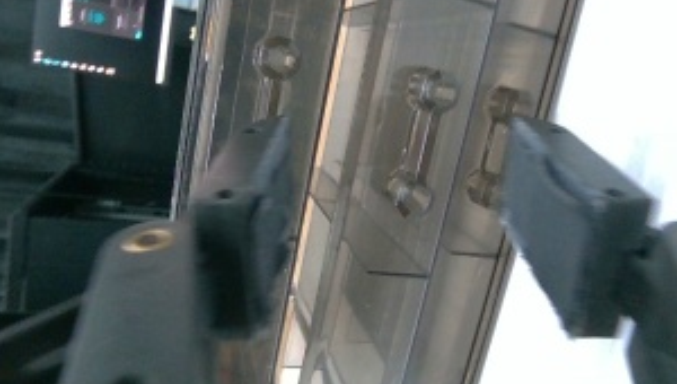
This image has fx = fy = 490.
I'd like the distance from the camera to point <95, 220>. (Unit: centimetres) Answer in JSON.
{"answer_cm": 128.9}
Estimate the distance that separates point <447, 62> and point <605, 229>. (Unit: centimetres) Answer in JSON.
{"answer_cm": 6.9}
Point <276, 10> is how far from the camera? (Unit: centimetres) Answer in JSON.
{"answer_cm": 12.1}
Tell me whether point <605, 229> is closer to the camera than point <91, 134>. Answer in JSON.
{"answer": true}
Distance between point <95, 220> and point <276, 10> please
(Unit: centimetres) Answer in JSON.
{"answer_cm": 132.0}
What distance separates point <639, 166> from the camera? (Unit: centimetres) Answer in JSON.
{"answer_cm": 11.8}
